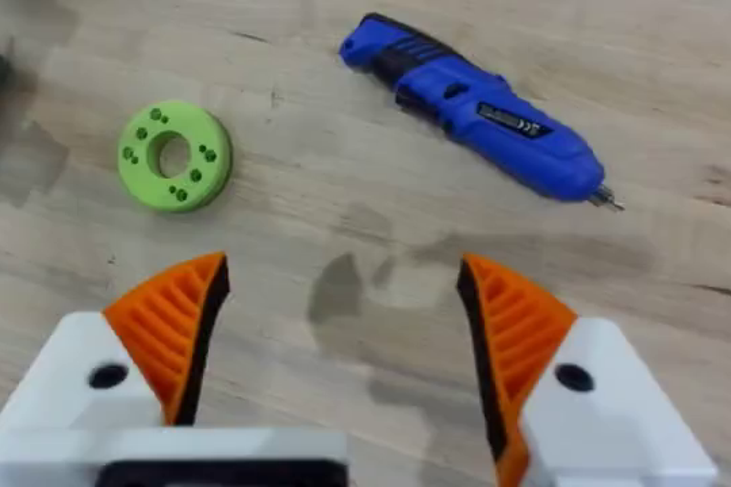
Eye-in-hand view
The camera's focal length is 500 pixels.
### From the image, estimate how long the screwdriver really is. I need it in inches.
around 8.5 inches

### Could you tell me how far apart the green disc near (172, 154) and the screwdriver near (471, 104) really are? I need it in inches.
around 9.2 inches

### Tell me the width of the screwdriver in the real world. I need it in inches.
around 1.9 inches

### Tell me: the screwdriver or the green disc, which is nearer the camera?
the screwdriver

